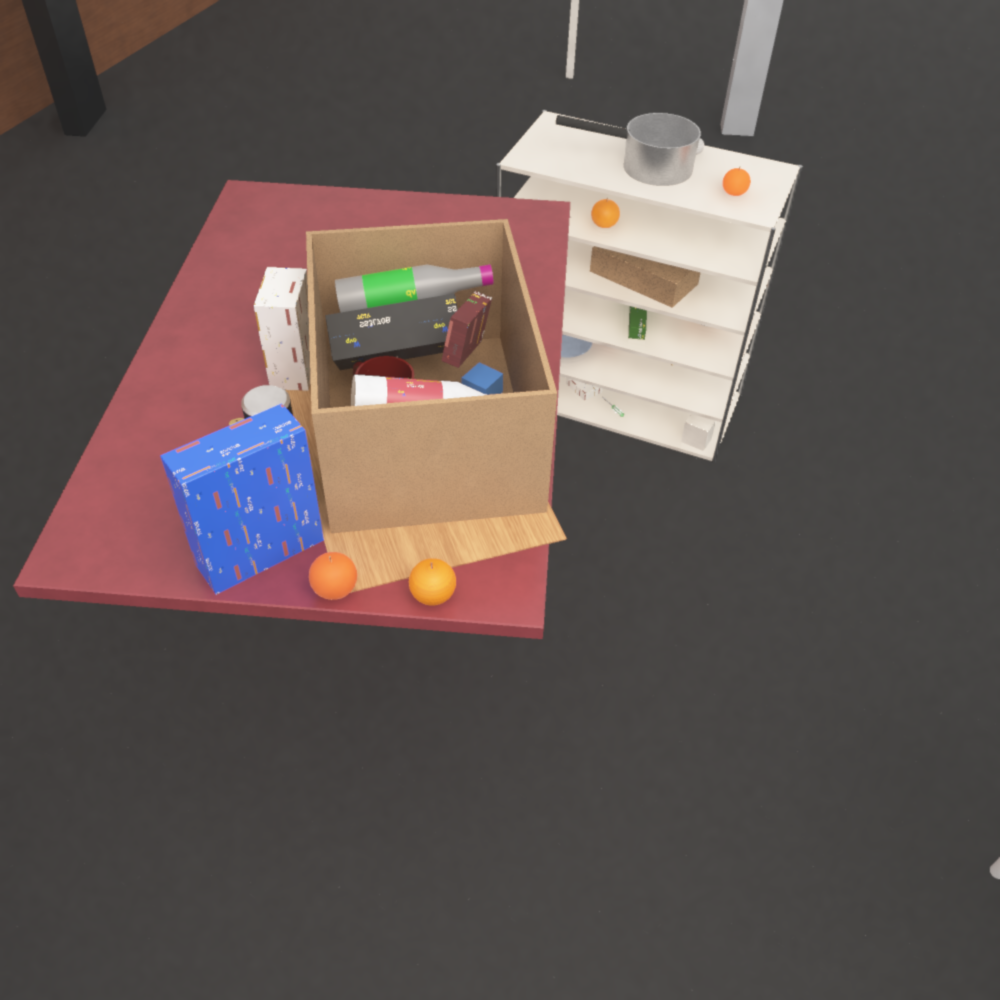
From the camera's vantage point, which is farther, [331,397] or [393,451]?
[331,397]

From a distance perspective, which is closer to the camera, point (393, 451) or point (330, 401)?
point (393, 451)

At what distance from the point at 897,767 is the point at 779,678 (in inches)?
11.95

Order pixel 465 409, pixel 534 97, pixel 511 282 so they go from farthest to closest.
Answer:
pixel 534 97 > pixel 511 282 > pixel 465 409

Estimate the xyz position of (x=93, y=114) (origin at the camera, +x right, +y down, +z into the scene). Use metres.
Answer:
(-1.619, -1.535, 3.914)

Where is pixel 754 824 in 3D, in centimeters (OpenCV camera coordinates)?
(51.9, 66.2, 200.4)

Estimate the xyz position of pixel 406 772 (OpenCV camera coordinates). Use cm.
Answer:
(-19.7, 57.3, 206.6)

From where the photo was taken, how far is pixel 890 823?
2.01 metres

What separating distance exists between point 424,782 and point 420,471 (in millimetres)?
997

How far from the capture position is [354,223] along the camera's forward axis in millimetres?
1870

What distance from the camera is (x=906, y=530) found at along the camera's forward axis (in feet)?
8.39

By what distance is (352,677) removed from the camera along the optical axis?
222.0cm

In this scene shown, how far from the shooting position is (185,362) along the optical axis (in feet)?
5.19

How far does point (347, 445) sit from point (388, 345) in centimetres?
25.3

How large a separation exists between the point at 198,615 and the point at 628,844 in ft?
3.66

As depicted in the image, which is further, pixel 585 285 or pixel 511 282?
pixel 585 285

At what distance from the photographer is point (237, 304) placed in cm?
169.0

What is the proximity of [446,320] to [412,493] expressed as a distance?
281mm

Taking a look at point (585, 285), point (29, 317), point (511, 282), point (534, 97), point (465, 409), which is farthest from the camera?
point (534, 97)

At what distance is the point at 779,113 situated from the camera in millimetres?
4134

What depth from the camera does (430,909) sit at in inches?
73.83

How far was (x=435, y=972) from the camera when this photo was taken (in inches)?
70.81

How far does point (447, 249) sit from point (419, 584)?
1.820 ft
